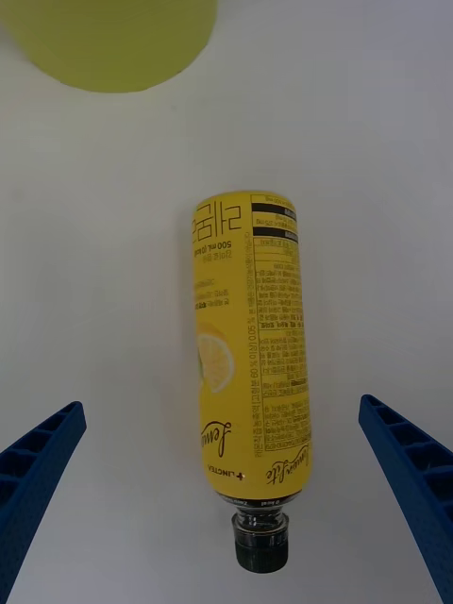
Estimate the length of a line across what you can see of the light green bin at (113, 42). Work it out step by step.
True size ≈ 13.1 cm
Opposite edges: (18, 46), (205, 46)
Apparent size = 205 - 18 = 187 px
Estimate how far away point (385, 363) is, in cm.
25.0
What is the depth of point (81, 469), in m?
0.236
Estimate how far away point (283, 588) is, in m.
0.235
